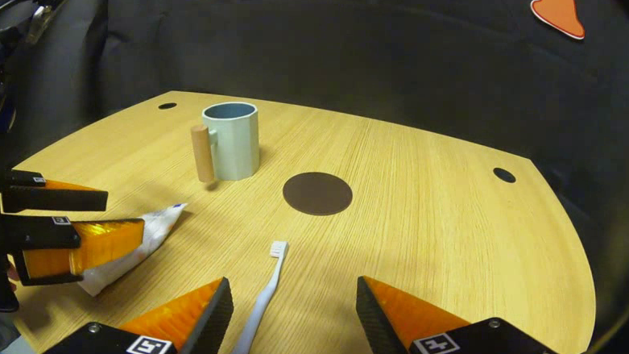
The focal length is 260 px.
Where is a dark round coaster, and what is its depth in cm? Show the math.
Location: (318, 194)
Edge pixels: (283, 193), (351, 193)
Size in pixels = 351 − 283 = 68 px
Real size ≈ 8.7 cm
Distance = focal length × real size / size in pixels = 260 × 8.7 / 68 = 33.3 cm
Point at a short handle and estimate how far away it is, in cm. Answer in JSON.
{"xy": [200, 131], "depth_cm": 27.6}
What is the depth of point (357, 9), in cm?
42.0
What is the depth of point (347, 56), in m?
0.508
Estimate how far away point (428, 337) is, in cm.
7.1
